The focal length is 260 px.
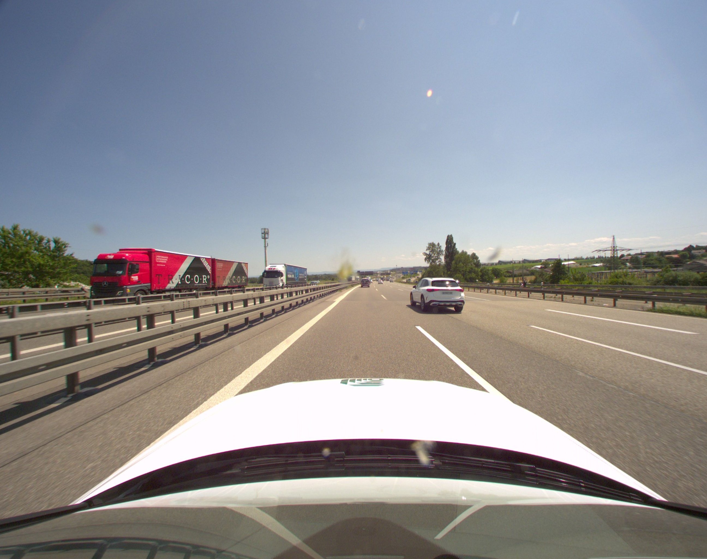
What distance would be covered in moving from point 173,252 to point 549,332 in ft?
86.1

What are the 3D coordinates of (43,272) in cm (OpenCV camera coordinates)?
(-3718, -60, 3126)

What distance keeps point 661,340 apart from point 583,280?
43.5 metres

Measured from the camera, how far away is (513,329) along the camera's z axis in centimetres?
799

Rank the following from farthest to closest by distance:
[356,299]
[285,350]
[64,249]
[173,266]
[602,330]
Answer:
1. [64,249]
2. [173,266]
3. [356,299]
4. [602,330]
5. [285,350]

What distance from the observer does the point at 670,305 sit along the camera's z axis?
1270 cm

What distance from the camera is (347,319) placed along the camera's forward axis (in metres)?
10.3

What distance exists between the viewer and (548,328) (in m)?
8.06

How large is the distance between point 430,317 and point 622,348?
574 cm

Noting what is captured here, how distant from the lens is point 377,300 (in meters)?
19.5

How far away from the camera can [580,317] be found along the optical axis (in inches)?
419

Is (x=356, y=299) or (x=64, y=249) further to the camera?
(x=64, y=249)

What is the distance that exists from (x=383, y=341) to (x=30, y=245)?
44.6m

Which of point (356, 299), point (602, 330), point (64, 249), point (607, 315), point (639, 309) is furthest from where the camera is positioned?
point (64, 249)

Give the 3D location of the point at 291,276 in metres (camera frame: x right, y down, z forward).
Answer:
(-10.85, -0.23, 43.10)

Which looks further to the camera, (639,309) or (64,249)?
(64,249)

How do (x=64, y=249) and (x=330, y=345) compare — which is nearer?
(x=330, y=345)

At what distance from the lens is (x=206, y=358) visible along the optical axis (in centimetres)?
521

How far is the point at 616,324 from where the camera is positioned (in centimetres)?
878

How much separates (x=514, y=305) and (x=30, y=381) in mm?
18016

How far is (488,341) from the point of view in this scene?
21.0 feet

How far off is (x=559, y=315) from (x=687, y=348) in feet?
18.6

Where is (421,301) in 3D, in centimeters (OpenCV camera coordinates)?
(314, 117, 1316)
